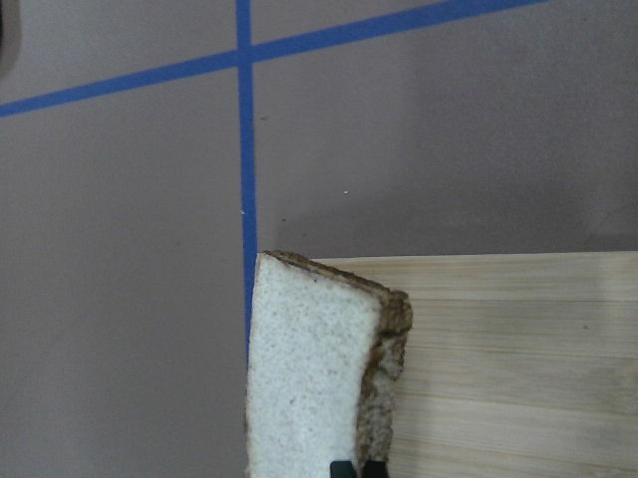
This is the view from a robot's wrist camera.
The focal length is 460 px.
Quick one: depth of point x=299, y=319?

157 millimetres.

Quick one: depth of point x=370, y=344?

135 millimetres.

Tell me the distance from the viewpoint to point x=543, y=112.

209 millimetres.

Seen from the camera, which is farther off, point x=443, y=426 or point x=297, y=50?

Point x=297, y=50.

